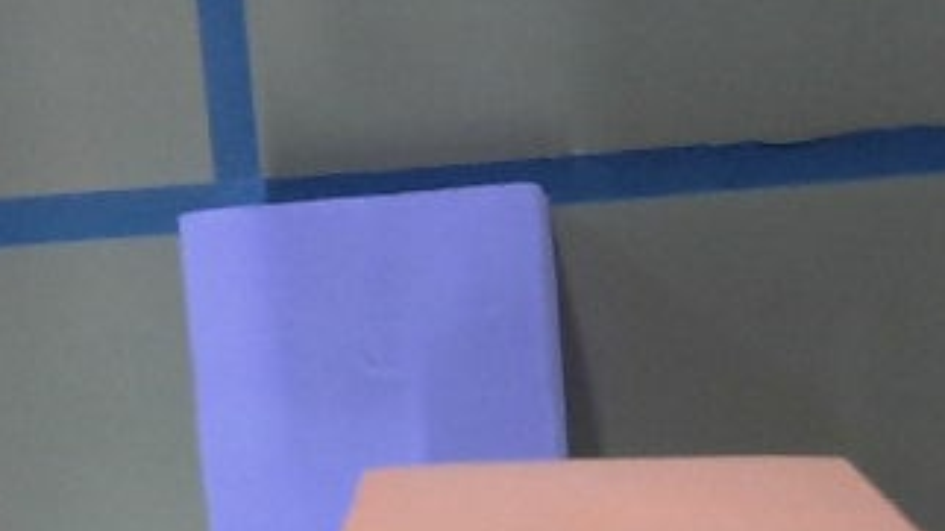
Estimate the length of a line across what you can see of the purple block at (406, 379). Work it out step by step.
Actual size ≈ 6.0 cm
Endpoints: (198, 398), (558, 366)
Size in pixels = √((558 − 198)² + (398 − 366)²) = 361 px
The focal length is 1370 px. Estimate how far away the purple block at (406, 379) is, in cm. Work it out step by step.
Distance = focal length × actual size ÷ size in pixels = 1370 × 6.0 ÷ 361 = 22.8 cm
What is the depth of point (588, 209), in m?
0.279
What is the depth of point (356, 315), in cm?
22.3
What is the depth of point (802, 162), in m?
0.276
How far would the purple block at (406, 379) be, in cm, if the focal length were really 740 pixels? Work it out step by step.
Distance = focal length × actual size ÷ size in pixels = 740 × 6.0 ÷ 361 = 12.3 cm
